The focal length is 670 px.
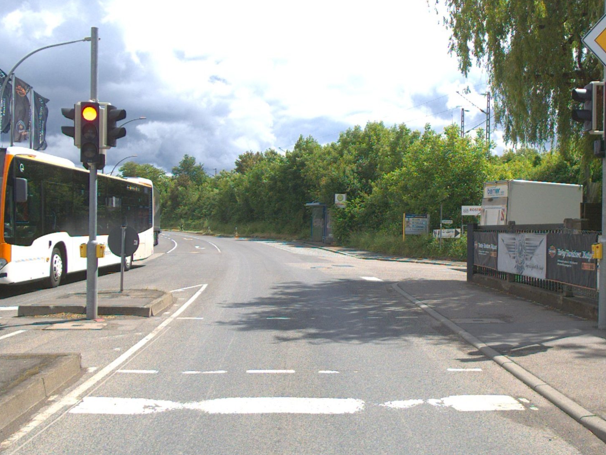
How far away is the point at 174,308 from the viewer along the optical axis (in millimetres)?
11959

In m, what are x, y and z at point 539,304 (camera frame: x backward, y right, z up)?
(-11.81, 4.24, -1.31)

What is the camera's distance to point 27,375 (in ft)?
19.6

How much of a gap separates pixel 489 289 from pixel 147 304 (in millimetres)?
7440

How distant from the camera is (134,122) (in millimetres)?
58334

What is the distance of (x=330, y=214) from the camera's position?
4585cm

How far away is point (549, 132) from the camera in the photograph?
69.3ft

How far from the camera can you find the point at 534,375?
652cm

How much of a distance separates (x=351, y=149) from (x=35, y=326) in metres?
40.5

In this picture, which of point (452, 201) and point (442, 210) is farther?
point (452, 201)

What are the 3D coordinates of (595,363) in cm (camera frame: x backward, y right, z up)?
(-681, 303, -135)

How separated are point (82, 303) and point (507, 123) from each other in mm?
13202

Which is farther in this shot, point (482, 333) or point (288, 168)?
point (288, 168)

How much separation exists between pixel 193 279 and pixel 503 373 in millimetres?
12905

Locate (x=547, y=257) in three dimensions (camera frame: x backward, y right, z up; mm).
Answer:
(-11874, 4413, -511)

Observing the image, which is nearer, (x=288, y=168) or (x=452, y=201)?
(x=452, y=201)

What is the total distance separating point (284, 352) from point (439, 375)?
6.73ft

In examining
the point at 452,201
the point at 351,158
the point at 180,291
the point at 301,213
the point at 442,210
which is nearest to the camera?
the point at 180,291

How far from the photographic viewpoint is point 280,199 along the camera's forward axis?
6336cm

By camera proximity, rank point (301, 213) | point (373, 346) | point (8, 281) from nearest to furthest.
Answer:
point (373, 346)
point (8, 281)
point (301, 213)

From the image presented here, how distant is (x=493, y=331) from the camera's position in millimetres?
9000

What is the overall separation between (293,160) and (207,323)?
52.1 m

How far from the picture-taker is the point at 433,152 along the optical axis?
1354 inches
